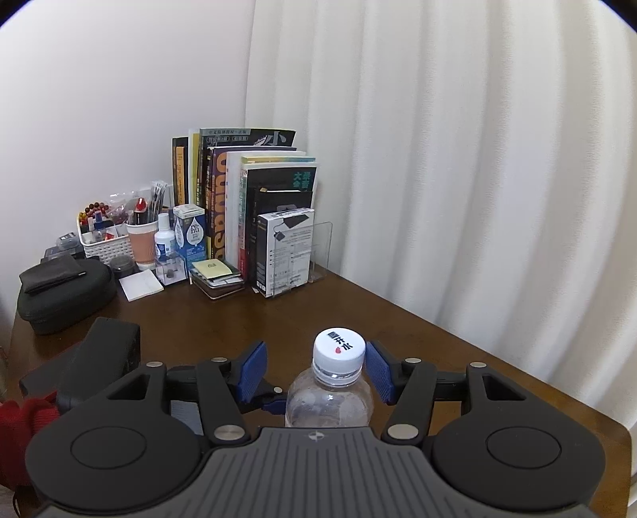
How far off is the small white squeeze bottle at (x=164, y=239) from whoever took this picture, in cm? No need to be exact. Around 55 cm.
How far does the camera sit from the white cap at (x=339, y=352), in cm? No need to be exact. Roughly 16 cm.
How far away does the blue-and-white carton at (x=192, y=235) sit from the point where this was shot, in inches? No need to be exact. The camera is 21 in from the blue-and-white carton at (x=192, y=235).
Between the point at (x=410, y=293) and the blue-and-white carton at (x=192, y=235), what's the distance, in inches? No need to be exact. Somewhere around 17 in.
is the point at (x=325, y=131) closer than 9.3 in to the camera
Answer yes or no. no
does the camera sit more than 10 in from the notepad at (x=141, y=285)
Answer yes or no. yes
